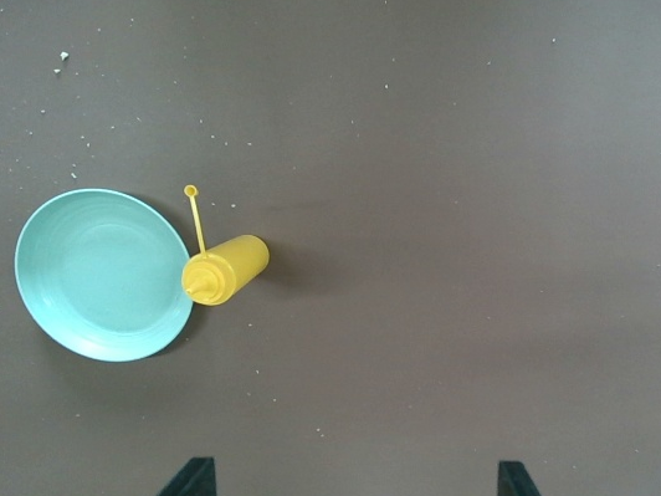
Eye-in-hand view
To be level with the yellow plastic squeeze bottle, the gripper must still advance 26.0 cm.
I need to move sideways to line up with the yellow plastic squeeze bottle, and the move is 13.8 cm left.
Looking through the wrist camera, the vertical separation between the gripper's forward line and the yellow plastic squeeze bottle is 5.1 cm up.
